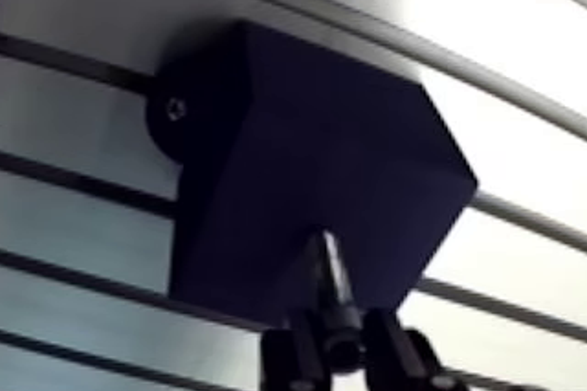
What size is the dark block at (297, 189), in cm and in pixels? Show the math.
Physical span ≈ 9.6 cm
Opposite edges: (254, 318), (342, 55)
Span in pixels = √((342 - 254)² + (318 - 55)²) = 277 px
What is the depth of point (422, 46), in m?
0.249
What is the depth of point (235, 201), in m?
0.204
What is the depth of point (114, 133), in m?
0.268
